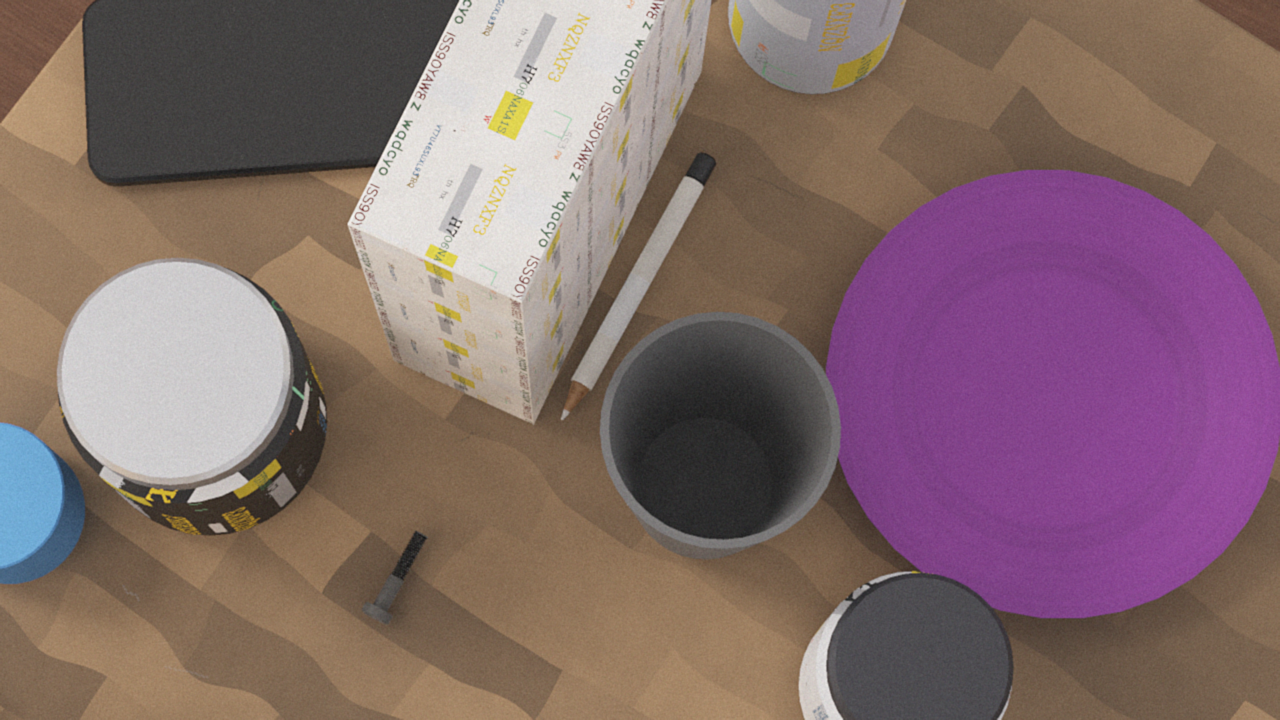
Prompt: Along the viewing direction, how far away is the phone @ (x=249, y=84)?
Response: 98.2 centimeters

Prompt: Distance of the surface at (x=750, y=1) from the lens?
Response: 93.5 centimeters

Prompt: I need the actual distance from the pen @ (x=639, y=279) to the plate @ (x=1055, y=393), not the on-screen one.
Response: 16.5 centimeters

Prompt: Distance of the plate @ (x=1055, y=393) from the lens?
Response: 96.7 centimeters

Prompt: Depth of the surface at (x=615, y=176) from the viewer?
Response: 86.7 centimeters

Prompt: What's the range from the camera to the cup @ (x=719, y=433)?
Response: 96.1 centimeters

